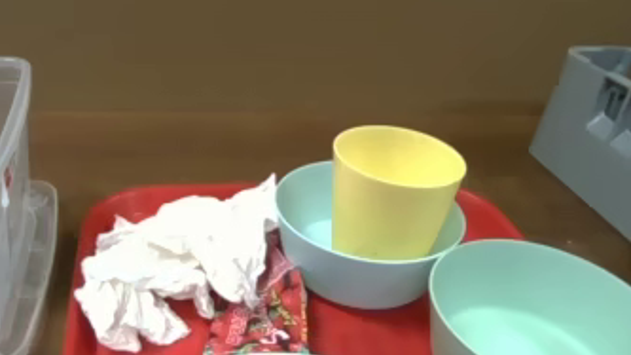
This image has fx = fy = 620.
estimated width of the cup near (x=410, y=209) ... 67 millimetres.
